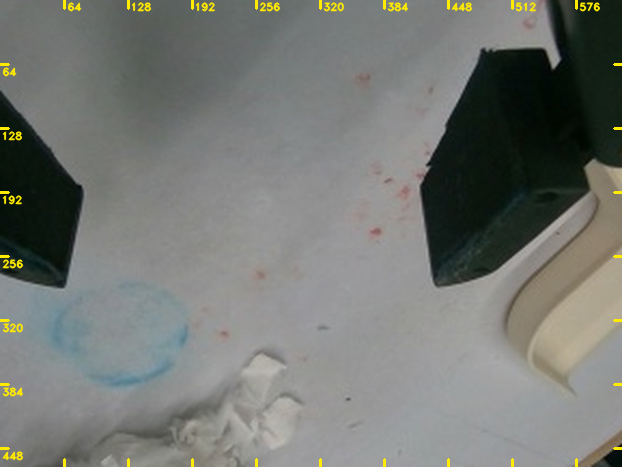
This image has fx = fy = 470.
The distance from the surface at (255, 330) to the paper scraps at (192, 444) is 6.9 cm.
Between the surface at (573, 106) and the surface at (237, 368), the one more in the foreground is the surface at (573, 106).
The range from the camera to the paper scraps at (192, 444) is 20.6 cm.
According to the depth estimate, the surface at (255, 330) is 18.2 cm from the camera.
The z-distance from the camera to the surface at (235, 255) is 16.0 cm.
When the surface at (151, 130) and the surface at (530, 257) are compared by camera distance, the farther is the surface at (530, 257).
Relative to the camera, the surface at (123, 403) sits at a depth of 17.8 cm.
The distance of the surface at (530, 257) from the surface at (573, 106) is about 16.3 cm.
